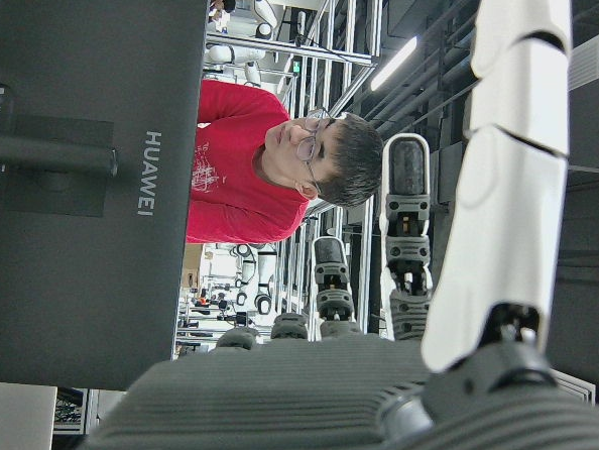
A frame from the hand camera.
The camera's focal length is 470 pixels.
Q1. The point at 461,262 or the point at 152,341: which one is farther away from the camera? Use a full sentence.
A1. Of the two, the point at 461,262 and the point at 152,341, the farther is the point at 152,341.

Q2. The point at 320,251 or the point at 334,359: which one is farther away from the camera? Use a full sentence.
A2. Of the two, the point at 320,251 and the point at 334,359, the farther is the point at 320,251.

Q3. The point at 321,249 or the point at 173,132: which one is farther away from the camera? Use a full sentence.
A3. Of the two, the point at 321,249 and the point at 173,132, the farther is the point at 173,132.

